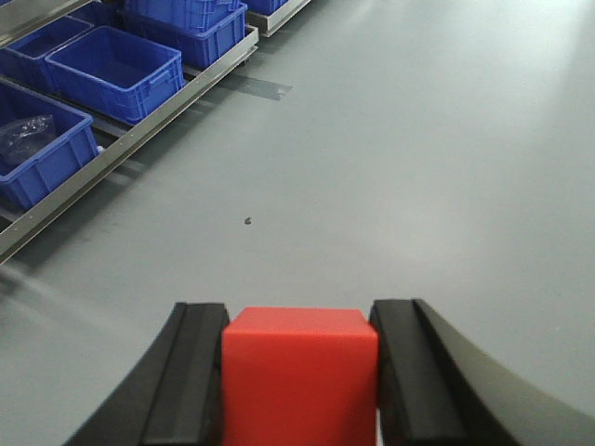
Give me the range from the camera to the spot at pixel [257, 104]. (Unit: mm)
Its depth is about 2185 mm.
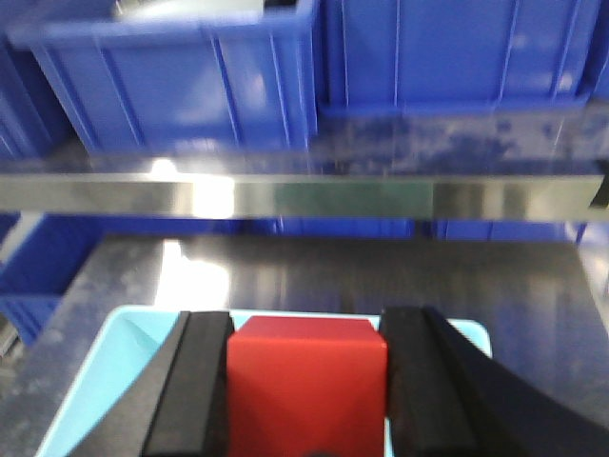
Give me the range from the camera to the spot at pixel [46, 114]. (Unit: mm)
Its depth is about 613 mm.
